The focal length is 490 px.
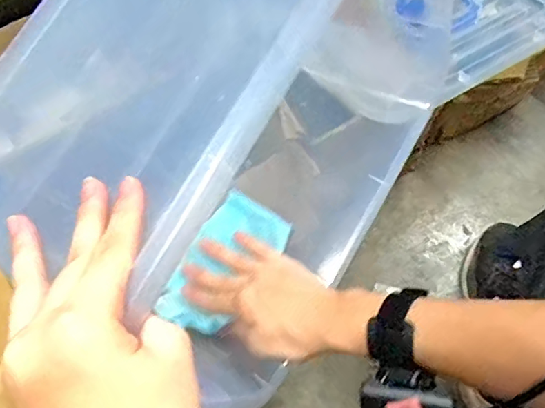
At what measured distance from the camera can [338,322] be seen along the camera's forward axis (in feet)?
1.277

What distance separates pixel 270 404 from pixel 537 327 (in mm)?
452

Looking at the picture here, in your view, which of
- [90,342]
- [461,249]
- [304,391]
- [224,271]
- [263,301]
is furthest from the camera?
[461,249]

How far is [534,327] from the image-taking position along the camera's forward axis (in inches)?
12.80

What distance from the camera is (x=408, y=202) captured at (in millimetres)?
811

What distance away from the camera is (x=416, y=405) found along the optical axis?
0.361 meters

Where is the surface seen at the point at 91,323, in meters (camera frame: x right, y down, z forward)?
(-0.070, 0.046, 0.188)

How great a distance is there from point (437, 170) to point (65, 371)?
0.746 meters

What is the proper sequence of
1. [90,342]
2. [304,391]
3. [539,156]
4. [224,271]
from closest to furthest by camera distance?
[90,342] < [224,271] < [304,391] < [539,156]

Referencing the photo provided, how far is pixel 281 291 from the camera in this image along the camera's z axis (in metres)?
0.425

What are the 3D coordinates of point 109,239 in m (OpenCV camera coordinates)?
(-0.075, 0.016, 0.225)

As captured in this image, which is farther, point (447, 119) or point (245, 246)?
point (447, 119)

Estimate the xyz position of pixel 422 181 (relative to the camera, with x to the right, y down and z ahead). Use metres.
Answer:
(0.251, -0.038, 0.820)

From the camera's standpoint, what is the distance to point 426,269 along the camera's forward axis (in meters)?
0.770

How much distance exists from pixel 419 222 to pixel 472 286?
13.0 cm

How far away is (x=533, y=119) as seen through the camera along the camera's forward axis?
34.27 inches

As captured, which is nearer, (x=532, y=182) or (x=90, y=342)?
(x=90, y=342)

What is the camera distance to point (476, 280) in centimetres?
73.0

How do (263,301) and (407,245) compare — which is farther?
(407,245)

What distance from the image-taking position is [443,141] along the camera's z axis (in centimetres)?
82.1

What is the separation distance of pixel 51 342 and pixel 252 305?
0.243 metres

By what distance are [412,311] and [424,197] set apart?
0.484m

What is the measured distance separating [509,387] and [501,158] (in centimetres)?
61.1
